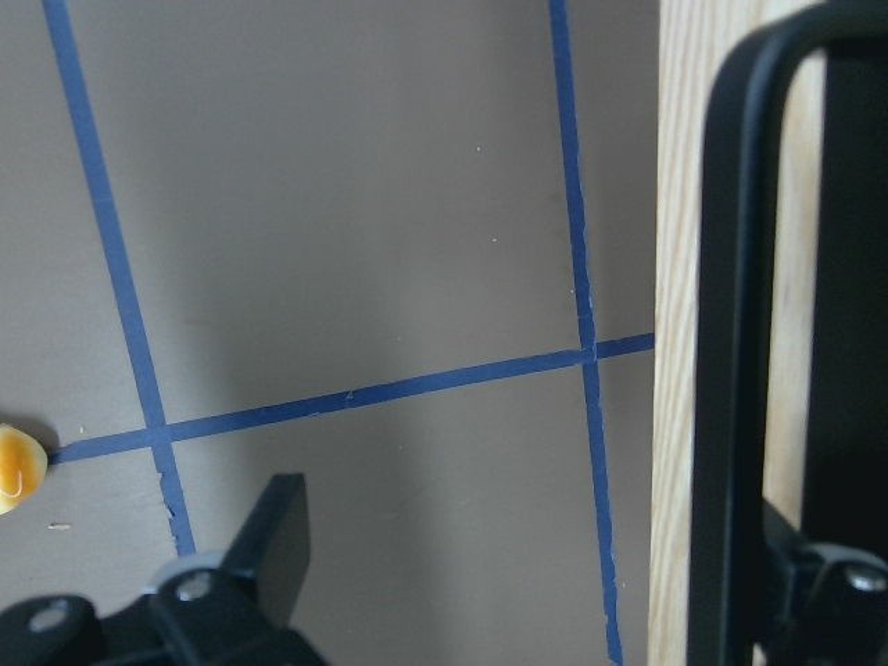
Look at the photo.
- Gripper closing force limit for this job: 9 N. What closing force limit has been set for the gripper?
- The gripper's closing force limit is set to 9 N.
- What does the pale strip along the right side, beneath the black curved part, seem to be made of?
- Light-coloured wood
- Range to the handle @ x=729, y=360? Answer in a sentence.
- From the lens, the handle @ x=729, y=360 is about 10.9 cm away.
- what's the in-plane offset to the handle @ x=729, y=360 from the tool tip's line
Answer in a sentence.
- For a straight-on approach to the handle @ x=729, y=360, shift the end effector 3.5 cm to the right and 4.3 cm up.
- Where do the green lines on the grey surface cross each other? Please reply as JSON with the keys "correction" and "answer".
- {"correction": "The lines are blue, not green.", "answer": "One crossing is at the lower left and another is right of centre, near the pale strip."}
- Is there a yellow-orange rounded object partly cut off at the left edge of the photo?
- Yes, a yellow-orange rounded object is partly visible at the left edge.
